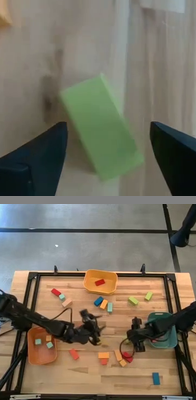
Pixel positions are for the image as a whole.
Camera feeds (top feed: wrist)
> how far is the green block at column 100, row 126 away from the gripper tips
0.3 inches
